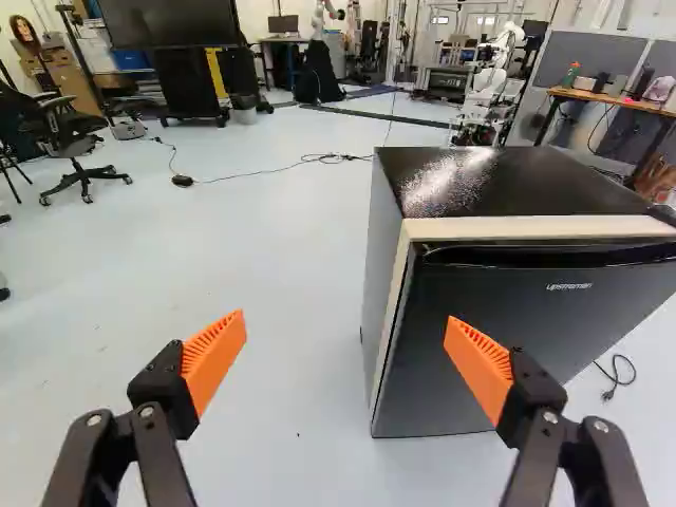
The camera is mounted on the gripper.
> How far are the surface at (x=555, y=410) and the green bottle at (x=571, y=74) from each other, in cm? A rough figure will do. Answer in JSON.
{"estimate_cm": 322}
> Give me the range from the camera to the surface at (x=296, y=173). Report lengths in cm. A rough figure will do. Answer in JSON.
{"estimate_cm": 229}
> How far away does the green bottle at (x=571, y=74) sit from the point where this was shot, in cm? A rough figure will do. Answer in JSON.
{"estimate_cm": 210}
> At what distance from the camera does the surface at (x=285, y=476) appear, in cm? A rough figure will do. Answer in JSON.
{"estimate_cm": 69}
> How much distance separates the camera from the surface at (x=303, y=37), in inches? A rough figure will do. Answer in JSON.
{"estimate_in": 187}
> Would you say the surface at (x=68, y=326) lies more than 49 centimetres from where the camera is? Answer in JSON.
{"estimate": true}
